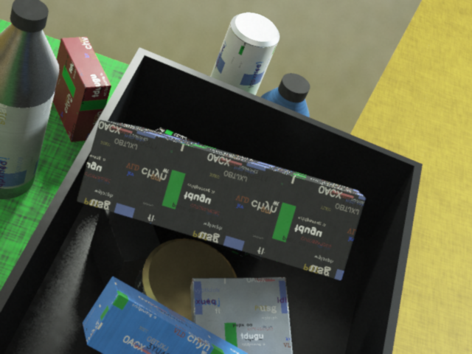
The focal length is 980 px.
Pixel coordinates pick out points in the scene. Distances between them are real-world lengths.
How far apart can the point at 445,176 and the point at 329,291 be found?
1.312m

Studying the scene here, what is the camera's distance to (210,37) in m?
1.446

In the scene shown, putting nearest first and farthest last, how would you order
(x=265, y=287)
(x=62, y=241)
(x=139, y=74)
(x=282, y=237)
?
(x=282, y=237) → (x=265, y=287) → (x=62, y=241) → (x=139, y=74)

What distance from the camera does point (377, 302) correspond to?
880 millimetres

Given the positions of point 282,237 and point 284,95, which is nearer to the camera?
point 282,237

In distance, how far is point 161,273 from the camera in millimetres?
814

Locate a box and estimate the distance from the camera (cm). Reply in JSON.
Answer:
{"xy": [222, 198], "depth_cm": 73.7}

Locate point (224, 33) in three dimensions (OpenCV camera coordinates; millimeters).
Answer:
(-17, -210, 1436)

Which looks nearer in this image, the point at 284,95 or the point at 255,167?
the point at 255,167

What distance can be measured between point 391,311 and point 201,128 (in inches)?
11.39

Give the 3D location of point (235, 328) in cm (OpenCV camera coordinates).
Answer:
(0.0, 12.0, 78.0)

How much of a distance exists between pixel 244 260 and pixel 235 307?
18.1 centimetres

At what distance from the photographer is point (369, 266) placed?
976mm

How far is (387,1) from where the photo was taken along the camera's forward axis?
135.4 cm

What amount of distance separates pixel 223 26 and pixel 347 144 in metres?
0.519

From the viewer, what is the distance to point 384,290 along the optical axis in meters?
0.869

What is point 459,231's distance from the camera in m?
2.108

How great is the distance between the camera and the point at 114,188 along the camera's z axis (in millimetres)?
744
